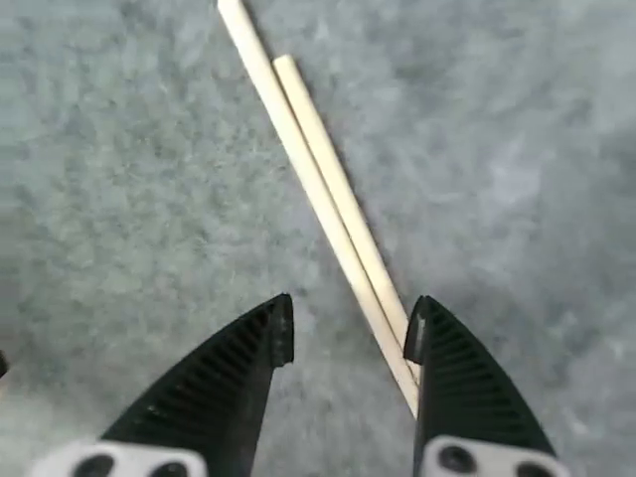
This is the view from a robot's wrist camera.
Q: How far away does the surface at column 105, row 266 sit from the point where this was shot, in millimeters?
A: 154
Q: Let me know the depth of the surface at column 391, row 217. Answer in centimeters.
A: 13.8
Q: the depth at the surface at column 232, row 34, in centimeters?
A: 11.7
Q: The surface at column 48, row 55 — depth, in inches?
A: 4.9
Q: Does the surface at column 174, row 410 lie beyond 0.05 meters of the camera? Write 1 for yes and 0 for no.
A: 1
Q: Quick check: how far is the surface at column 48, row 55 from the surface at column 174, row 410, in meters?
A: 0.101
